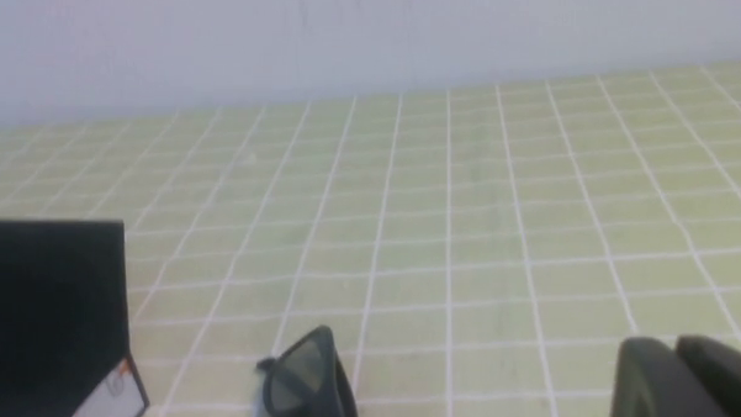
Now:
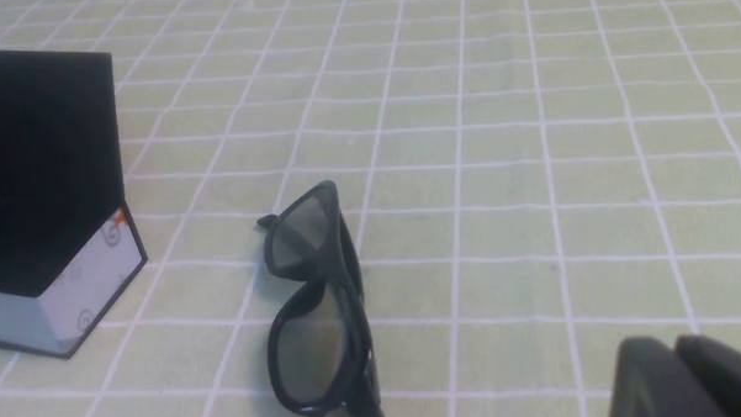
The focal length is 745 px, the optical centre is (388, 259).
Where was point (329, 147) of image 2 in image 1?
[326, 289]
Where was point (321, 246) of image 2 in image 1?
[318, 388]
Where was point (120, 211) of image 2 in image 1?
[124, 362]
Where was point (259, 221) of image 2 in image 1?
[258, 364]
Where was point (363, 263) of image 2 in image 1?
[359, 403]
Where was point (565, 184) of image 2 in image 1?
[551, 321]
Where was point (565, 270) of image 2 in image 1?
[555, 406]
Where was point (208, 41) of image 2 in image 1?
[212, 192]
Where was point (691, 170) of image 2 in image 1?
[670, 306]
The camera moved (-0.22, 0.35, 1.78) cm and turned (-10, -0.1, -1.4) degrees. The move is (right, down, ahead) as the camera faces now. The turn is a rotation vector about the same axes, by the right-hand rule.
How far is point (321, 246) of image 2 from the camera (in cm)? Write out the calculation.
In image 1: (318, 388)
Lens distortion: small
Corrected for the turn = (318, 388) rotated by (10, 0.1, 1.4) degrees = (319, 255)
Parallax in y = 255 - 246 = 9 px, too small to triangulate
Depth by eye ~ 34.2 cm
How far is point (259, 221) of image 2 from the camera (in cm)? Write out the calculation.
In image 1: (258, 364)
Lens distortion: small
Corrected for the turn = (258, 364) rotated by (10, 0.1, 1.4) degrees = (260, 230)
Parallax in y = 230 - 221 = 9 px, too small to triangulate
Depth by eye ~ 39.9 cm
